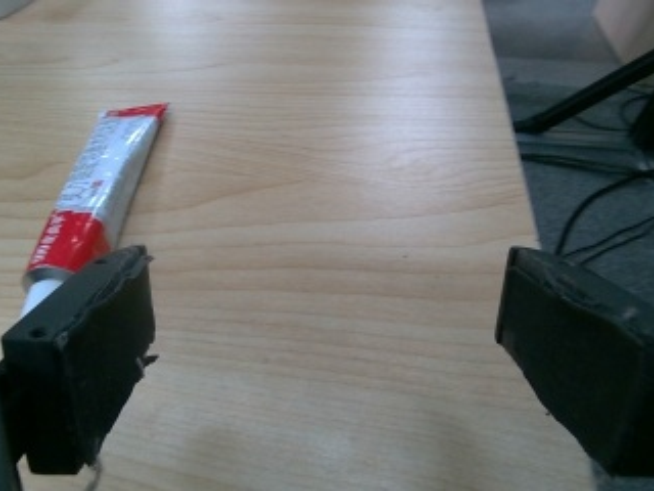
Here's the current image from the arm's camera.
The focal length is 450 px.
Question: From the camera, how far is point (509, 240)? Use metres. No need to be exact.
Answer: 0.16 m

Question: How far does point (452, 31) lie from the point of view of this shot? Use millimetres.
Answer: 275 mm

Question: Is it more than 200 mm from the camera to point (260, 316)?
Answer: no

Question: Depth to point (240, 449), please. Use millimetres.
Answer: 112 mm

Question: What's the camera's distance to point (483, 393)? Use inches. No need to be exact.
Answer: 5 in

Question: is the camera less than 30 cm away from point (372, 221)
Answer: yes

